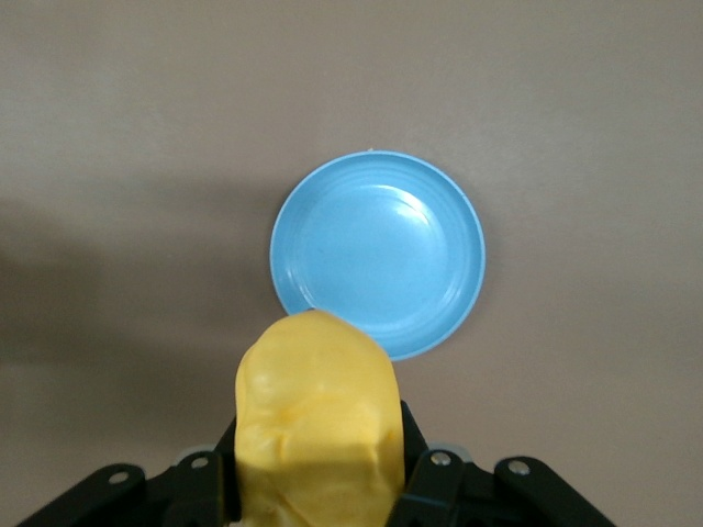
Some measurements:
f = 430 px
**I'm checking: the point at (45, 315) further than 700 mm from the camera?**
nope

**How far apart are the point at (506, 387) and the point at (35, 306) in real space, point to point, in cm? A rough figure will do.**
50 cm

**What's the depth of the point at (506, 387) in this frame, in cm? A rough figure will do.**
42 cm

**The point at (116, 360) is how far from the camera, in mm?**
457 mm

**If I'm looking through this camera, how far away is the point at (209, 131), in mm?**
402 mm

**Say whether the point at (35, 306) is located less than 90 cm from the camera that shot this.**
yep

